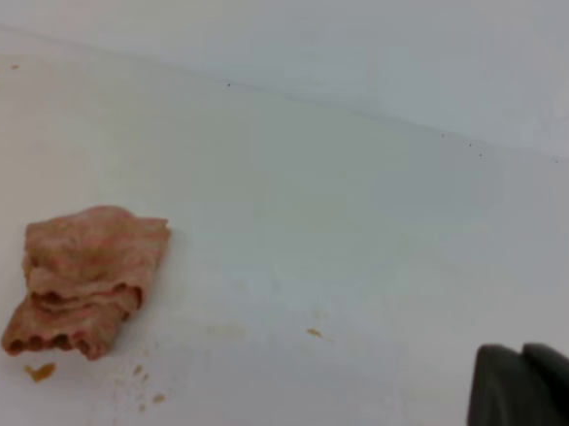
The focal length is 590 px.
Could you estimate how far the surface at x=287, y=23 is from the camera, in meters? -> About 0.550 m.
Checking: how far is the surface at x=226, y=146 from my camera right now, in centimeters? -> Somewhere near 48.8 cm.
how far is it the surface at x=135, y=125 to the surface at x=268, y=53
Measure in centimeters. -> Around 15.9 cm, point to point.
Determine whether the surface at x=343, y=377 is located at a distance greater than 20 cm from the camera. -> Yes.
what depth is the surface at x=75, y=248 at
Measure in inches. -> 12.7 in, roughly.
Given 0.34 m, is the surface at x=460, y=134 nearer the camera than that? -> No.
